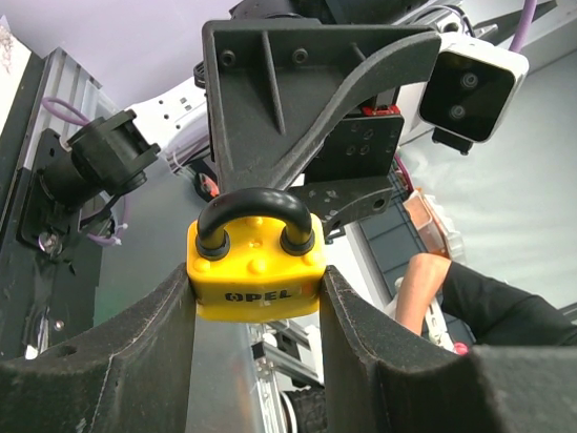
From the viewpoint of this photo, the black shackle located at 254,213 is 10.7 cm away.
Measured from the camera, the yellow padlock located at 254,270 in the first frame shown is 12.2 cm away.
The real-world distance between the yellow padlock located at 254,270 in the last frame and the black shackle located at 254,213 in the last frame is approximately 2.2 cm.
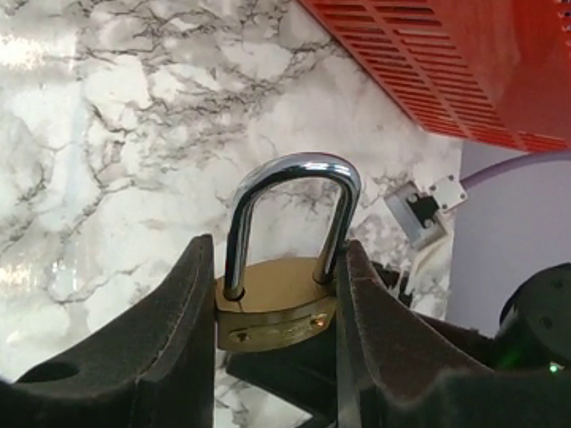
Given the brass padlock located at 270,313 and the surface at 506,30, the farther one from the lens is the surface at 506,30.
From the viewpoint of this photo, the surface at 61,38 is 29.0 cm away.
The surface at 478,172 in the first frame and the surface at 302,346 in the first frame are 255.2 cm apart.
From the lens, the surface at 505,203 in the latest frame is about 80.2 cm away.
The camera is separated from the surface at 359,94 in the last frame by 54.1 cm.
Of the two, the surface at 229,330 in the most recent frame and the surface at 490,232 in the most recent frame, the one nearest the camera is the surface at 229,330 in the most recent frame.
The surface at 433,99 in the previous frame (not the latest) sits 22.6 cm from the camera.
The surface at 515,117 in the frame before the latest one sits 312.9 cm from the camera.
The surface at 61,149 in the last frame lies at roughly 30.0 cm from the camera.
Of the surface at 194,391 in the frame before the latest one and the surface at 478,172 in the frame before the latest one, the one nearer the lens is the surface at 194,391 in the frame before the latest one.
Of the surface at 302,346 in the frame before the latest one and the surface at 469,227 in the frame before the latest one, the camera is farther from the surface at 469,227 in the frame before the latest one.
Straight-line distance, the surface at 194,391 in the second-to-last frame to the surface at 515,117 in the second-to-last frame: 329.5 cm.
